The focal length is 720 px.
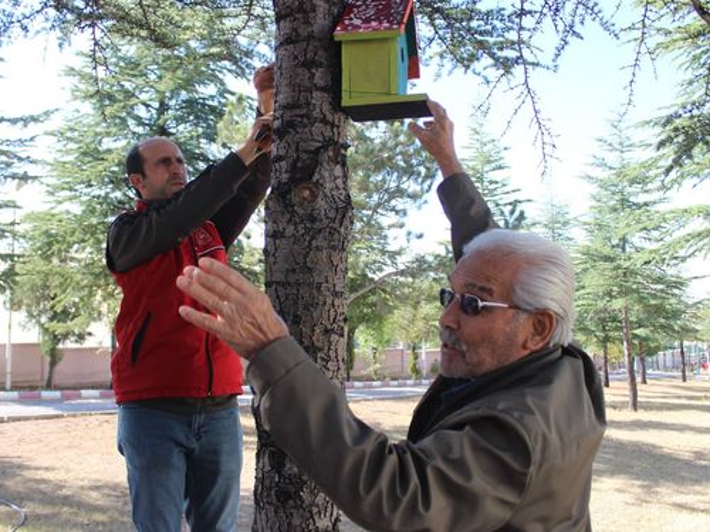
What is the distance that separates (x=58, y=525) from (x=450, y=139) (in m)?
6.04

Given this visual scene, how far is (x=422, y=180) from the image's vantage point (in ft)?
60.9

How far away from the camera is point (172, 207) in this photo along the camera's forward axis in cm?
255

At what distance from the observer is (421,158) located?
17961 millimetres

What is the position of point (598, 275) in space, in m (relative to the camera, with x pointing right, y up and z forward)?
(8.65, -0.35, 25.77)

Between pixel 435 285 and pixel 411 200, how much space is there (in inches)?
99.2

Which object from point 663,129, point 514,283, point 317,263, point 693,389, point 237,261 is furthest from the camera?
point 693,389

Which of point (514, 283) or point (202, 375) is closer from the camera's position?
point (514, 283)

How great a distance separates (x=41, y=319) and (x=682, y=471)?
23475 millimetres

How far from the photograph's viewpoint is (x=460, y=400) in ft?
5.38

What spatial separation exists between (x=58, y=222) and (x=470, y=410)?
17391mm

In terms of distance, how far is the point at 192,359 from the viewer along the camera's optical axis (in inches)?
105

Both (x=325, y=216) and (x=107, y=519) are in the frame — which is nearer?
(x=325, y=216)

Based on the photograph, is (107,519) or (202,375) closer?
(202,375)

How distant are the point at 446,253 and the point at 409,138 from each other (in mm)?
4410

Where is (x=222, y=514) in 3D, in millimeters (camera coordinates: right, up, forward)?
(-512, -957, 2737)

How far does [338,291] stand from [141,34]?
2.61 metres

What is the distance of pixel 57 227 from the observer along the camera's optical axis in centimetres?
1696

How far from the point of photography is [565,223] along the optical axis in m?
38.1

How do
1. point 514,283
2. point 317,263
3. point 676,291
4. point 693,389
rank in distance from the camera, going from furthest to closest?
point 693,389, point 676,291, point 317,263, point 514,283

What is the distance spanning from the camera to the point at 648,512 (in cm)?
932

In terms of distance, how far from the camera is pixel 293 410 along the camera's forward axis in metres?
1.31

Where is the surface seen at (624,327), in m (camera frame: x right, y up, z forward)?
(10.01, -2.27, 27.00)
